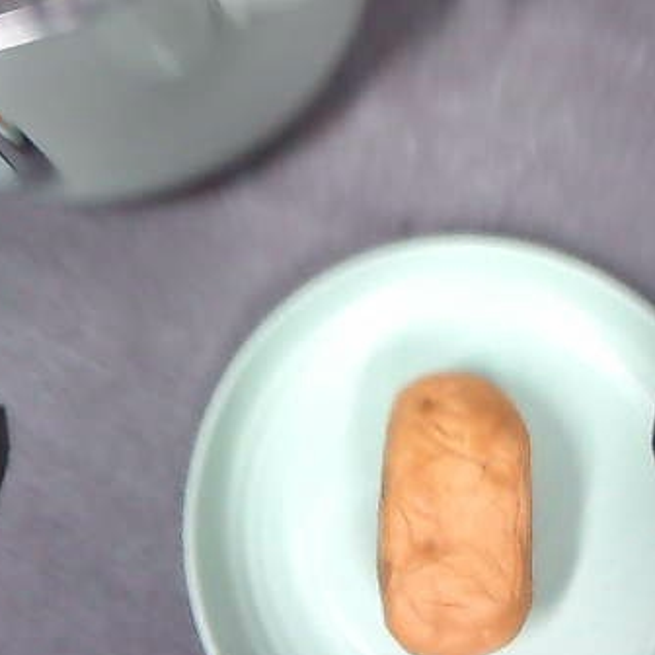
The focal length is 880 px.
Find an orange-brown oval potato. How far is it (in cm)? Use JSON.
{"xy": [455, 507], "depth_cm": 27.8}
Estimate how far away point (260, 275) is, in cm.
38.8
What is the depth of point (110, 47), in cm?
30.7
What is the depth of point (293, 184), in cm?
40.5
